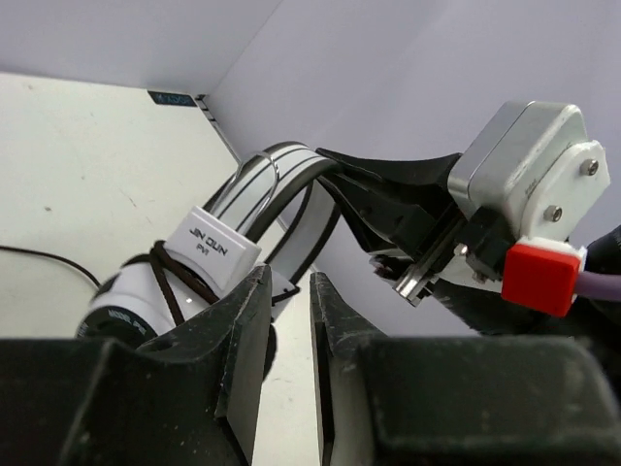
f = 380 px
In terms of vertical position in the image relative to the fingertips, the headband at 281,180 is further up.
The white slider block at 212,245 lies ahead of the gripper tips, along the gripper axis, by 39 millimetres.
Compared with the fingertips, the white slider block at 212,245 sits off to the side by 42 millimetres to the left.
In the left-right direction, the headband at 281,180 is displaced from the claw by 7 millimetres to the left.
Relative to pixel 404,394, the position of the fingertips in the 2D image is higher.
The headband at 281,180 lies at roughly 206 millimetres from the camera.
